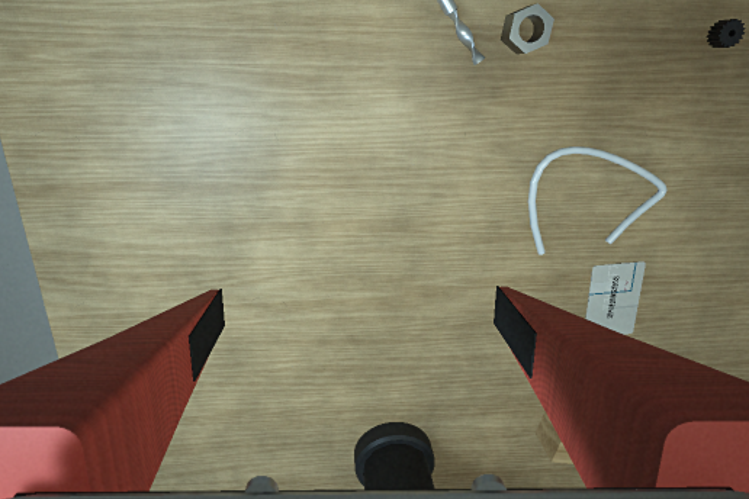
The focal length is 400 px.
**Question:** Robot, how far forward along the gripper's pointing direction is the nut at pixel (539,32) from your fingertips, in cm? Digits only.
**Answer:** 21.8

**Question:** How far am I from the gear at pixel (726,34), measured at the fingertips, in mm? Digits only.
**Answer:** 399

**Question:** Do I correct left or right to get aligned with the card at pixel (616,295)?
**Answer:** right

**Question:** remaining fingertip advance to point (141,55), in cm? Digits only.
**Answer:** 21.3

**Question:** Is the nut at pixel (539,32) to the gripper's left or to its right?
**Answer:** right

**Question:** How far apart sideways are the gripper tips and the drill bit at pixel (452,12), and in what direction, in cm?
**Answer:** right by 7.8

